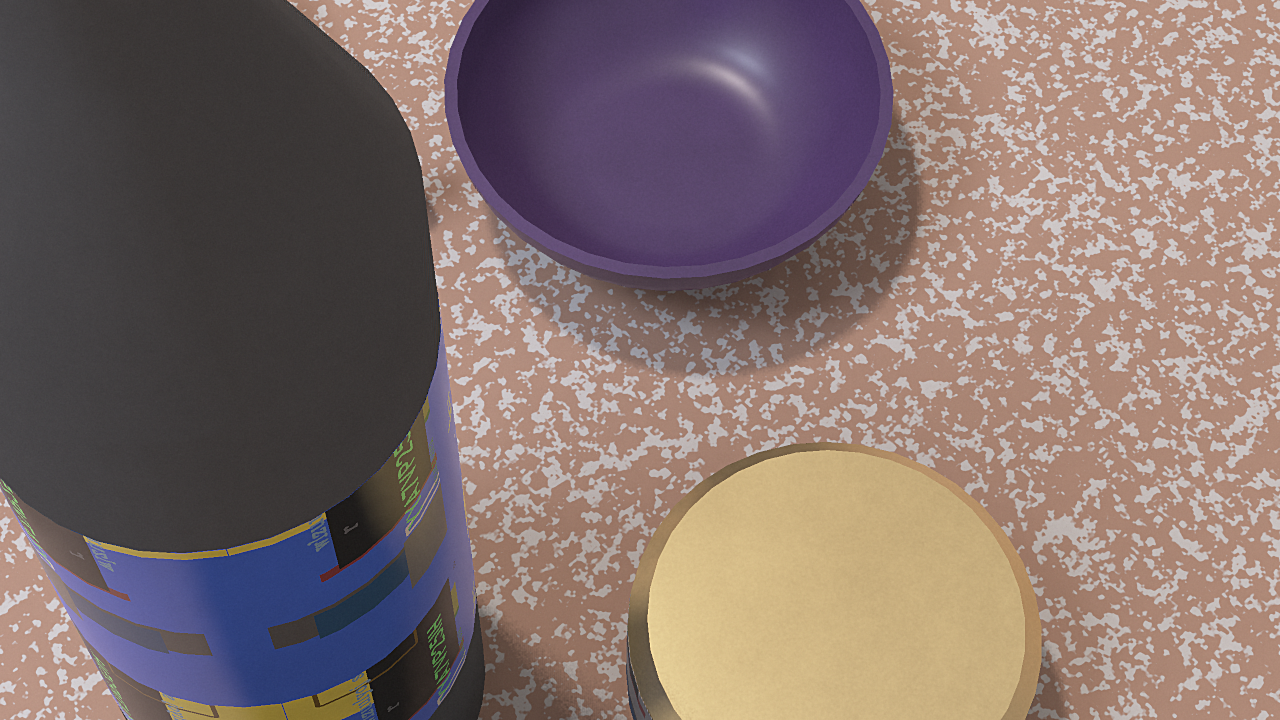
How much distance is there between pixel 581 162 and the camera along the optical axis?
1.799ft

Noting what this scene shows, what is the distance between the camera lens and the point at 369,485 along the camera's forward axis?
1.134ft

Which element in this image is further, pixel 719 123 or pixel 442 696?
pixel 719 123

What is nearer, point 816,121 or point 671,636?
point 671,636

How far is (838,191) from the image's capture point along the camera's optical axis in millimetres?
526

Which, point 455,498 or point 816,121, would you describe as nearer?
point 455,498

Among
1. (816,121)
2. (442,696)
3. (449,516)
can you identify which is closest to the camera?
(449,516)

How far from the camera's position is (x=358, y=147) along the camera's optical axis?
0.309 metres

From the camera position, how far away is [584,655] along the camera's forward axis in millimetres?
490

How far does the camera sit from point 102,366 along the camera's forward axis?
0.978ft

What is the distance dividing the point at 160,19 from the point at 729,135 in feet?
0.970

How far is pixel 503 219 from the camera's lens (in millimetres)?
510

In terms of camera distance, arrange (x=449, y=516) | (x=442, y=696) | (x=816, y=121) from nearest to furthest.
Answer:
(x=449, y=516), (x=442, y=696), (x=816, y=121)

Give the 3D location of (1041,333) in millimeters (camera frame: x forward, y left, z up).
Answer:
(531, -95, 6)

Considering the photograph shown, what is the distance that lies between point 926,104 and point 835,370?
0.264 ft

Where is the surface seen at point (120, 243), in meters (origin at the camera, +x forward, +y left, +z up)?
(0.286, 0.066, 0.015)

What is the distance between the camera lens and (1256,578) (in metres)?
0.501

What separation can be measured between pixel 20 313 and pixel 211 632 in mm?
86

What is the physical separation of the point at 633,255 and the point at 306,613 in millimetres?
187

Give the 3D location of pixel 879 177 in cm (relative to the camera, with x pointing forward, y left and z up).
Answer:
(55.2, -5.9, 4.5)

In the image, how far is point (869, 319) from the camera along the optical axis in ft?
1.747

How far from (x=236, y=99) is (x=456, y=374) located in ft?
0.796

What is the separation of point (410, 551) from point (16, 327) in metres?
0.099
